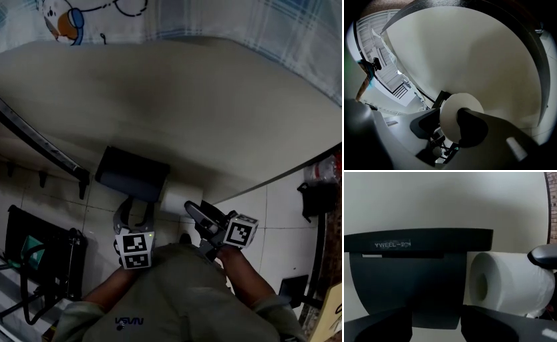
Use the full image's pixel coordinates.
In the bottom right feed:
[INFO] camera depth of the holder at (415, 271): 0.08 m
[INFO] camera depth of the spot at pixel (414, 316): 0.09 m
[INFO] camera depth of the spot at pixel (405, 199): 0.16 m
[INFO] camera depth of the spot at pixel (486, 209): 0.18 m
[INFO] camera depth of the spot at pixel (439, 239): 0.09 m
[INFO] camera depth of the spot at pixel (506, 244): 0.20 m
